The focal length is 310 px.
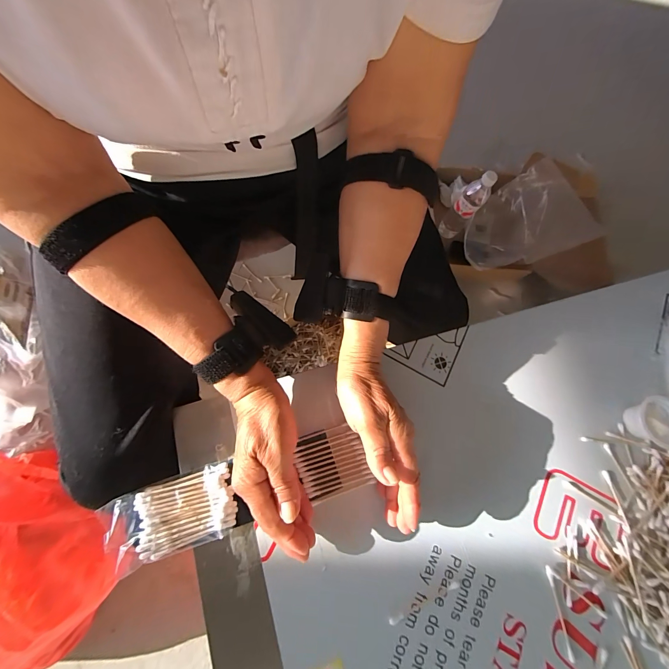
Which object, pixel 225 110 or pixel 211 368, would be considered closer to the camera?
pixel 225 110

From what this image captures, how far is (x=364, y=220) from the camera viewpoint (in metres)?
0.265

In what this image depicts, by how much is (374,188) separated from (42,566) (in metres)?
0.770

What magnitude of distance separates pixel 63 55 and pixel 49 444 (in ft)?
2.615

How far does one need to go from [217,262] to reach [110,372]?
0.491 ft

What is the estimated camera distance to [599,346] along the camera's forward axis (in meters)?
0.382

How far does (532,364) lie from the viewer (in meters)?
0.367

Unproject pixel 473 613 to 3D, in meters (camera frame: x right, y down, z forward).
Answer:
(0.131, 0.263, 0.293)

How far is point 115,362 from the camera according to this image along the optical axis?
27.4cm

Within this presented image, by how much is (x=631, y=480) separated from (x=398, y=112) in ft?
1.424

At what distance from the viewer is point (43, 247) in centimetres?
20.1

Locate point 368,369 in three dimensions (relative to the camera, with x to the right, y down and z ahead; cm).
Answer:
(3.1, 3.2, 28.1)

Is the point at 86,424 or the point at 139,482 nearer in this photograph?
the point at 86,424

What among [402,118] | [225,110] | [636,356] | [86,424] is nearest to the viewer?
[225,110]

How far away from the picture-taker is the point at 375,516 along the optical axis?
308 mm

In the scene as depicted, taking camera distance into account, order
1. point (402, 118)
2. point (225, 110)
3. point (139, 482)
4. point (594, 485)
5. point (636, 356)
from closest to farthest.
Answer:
1. point (225, 110)
2. point (402, 118)
3. point (139, 482)
4. point (594, 485)
5. point (636, 356)

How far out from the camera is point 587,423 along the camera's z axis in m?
0.352

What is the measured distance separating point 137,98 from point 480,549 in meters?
0.436

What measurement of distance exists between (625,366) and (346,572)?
398 mm

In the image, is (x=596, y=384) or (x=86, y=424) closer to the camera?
(x=86, y=424)

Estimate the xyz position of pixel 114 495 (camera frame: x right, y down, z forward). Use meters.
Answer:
(-0.197, 0.144, 0.278)

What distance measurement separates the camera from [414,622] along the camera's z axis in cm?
28.7

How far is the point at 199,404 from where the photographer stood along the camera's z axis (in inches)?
12.68
